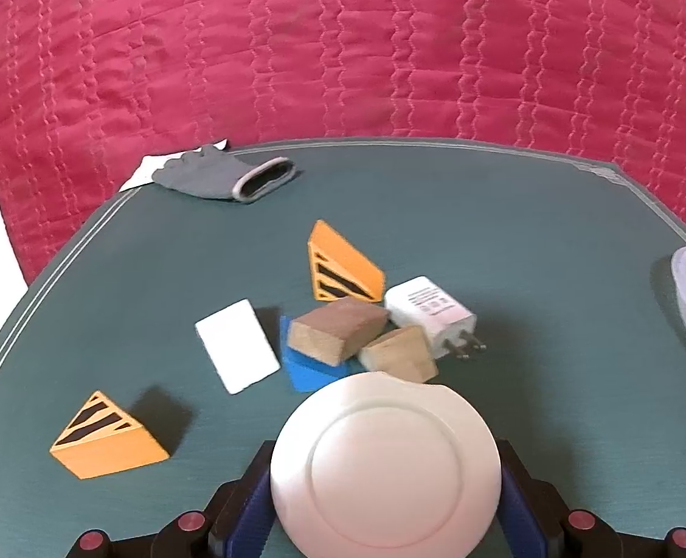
| the surface at (216, 293)/the surface at (295, 171) farther from lens | surface at (295, 171) |
| the surface at (185, 420) vs the surface at (181, 65) farther | surface at (181, 65) |
| point-to-point distance the surface at (295, 171)–the surface at (216, 293) (inches) | 8.7 |
| the surface at (637, 151) depth (inches) | 19.7 |
| the surface at (492, 87) observed depth (inches) | 19.1 |
| the surface at (294, 158) depth from viewpoint (inches) | 18.2 |
| true distance the surface at (637, 151) to the surface at (294, 158) (inches) | 23.2 |
| point-to-point distance the surface at (492, 87)–the surface at (181, 65) (inches) | 18.1 |
